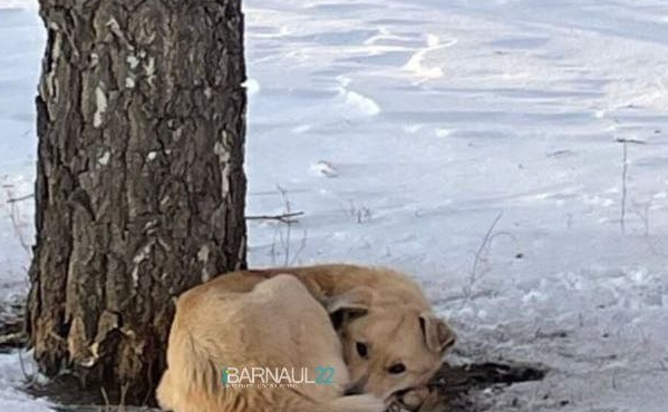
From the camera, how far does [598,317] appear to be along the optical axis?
6.75m

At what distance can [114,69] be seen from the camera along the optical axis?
5.74 meters

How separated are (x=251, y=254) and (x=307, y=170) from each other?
187 cm

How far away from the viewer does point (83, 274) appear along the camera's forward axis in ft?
19.7

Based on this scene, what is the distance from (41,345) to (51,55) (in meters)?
1.12

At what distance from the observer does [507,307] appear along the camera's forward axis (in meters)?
6.96

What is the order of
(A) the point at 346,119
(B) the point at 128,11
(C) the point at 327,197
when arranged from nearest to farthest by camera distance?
(B) the point at 128,11, (C) the point at 327,197, (A) the point at 346,119

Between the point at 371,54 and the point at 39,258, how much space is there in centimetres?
672

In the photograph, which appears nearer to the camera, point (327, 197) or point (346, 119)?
point (327, 197)

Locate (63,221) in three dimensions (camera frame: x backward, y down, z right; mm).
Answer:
(-5997, 55, -992)

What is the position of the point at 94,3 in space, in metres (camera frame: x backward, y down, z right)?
(-5.71, -0.70, -0.83)

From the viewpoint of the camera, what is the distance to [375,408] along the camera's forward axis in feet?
18.0

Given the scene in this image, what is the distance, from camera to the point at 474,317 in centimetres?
686

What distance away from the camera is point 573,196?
8968 millimetres

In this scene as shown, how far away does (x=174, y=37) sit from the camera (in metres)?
5.71

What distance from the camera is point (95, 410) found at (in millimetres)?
5739

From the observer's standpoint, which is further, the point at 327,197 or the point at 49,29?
the point at 327,197

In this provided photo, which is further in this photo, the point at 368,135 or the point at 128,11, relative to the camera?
the point at 368,135

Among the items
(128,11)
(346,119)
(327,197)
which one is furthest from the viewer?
(346,119)

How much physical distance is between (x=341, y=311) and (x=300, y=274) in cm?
30

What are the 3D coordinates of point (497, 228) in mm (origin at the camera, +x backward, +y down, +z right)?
(-8268, 117, 837)

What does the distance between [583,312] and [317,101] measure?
4651 mm

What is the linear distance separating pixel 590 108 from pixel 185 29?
19.3ft
